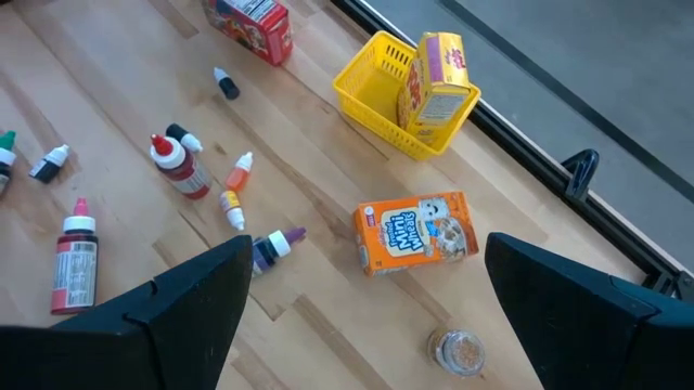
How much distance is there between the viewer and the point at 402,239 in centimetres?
37.4

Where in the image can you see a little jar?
[457,349]

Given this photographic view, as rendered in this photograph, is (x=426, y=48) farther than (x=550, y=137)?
No

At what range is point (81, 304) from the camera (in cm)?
33.7

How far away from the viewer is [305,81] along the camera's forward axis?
1.577ft

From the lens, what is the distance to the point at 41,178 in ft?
1.287

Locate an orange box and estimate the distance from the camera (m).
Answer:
[418, 231], 0.378 m

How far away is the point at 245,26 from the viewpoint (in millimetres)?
438

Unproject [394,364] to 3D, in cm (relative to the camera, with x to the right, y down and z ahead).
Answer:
(5.1, 18.2, 36.9)

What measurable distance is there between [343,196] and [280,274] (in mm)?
117

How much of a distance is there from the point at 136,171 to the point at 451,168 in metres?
0.388

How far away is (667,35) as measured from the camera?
5.862 feet

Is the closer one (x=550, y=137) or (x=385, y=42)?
(x=385, y=42)

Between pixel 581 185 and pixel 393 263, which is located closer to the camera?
pixel 393 263

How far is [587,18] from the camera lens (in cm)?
179.4

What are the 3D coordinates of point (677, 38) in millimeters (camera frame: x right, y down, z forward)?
(1690, -779, 1781)

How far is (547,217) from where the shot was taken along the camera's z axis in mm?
444

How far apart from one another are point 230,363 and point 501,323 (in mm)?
296

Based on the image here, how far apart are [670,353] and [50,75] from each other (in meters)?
0.610
